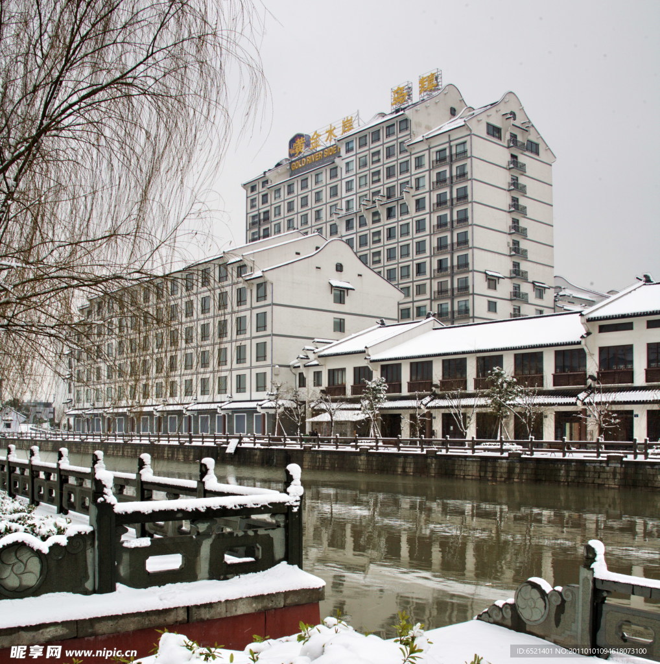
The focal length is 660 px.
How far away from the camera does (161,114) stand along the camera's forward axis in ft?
18.4

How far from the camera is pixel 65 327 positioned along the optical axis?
549 centimetres

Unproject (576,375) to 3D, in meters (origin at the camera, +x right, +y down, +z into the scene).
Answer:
(13.06, 2.32, 34.94)

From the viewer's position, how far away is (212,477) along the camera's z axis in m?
7.01

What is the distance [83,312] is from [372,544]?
12.3m

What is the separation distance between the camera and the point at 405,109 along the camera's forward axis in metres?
64.9

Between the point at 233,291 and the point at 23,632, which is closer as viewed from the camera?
the point at 23,632

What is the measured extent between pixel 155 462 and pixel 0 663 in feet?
150

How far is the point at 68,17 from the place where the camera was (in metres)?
5.23

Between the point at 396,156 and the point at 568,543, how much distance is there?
5398 cm

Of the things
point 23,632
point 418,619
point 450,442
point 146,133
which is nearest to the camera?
point 23,632

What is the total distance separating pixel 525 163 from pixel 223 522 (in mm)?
62464

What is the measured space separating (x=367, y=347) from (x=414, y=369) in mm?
3555

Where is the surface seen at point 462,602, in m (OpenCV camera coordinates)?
(2.20, 4.50, 10.97)

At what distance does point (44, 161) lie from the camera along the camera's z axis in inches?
223

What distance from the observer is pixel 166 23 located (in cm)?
543

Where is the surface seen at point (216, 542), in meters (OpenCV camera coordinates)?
(-0.95, 1.77, 5.54)

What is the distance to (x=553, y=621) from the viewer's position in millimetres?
4734

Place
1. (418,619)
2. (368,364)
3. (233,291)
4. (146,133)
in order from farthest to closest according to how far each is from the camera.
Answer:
1. (368,364)
2. (418,619)
3. (233,291)
4. (146,133)

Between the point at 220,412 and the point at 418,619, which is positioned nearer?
the point at 418,619

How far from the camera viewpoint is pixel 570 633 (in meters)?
4.57

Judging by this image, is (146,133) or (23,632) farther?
(146,133)

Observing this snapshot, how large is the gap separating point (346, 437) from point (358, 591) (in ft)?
92.1
